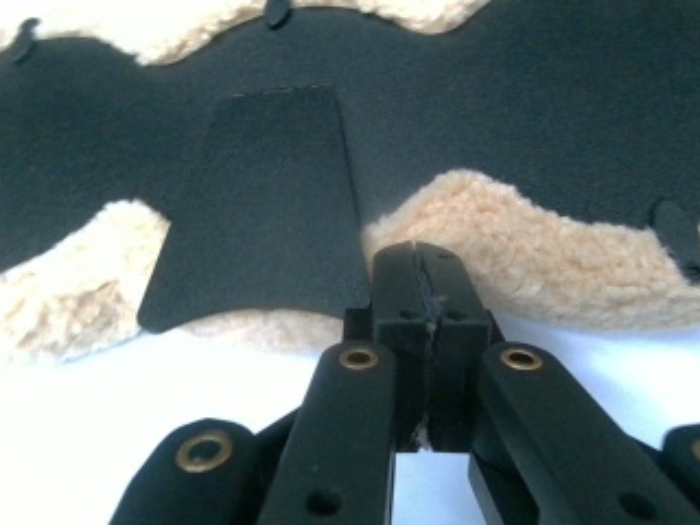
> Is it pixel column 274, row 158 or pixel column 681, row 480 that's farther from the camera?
pixel column 274, row 158
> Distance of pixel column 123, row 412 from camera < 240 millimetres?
yep
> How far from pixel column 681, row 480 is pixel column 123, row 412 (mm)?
125 millimetres
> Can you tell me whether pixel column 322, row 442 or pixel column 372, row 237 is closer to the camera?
pixel column 322, row 442
